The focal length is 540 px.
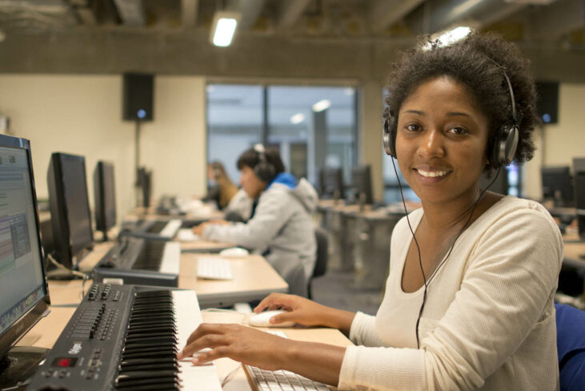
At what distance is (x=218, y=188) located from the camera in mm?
6788

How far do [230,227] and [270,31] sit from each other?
522 cm

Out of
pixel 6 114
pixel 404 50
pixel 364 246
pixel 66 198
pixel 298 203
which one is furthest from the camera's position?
pixel 6 114

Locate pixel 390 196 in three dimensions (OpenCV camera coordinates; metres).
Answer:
(1.66, 0.02, 9.16)

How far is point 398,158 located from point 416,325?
0.36m

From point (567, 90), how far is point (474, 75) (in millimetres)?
8486

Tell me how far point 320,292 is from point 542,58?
5673 millimetres

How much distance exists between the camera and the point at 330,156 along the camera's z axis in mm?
9029

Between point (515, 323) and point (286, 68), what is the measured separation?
7406 mm

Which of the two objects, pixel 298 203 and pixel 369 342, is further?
pixel 298 203

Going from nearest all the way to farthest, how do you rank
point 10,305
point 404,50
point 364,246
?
point 10,305
point 404,50
point 364,246

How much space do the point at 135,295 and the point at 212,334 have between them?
432 mm

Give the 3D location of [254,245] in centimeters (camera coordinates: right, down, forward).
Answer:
(-23, 30, 324)

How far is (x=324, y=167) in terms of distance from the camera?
26.2 feet

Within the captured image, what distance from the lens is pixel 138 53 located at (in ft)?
25.2

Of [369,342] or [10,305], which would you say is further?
[369,342]

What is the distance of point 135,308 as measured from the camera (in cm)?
118

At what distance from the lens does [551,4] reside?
7.80 m

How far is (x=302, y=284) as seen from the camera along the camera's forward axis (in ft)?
7.08

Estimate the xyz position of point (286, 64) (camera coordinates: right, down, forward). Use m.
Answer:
(-0.08, -1.93, 8.00)

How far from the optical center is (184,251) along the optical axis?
304 cm

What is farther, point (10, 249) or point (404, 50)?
point (404, 50)

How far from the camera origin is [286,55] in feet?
26.2
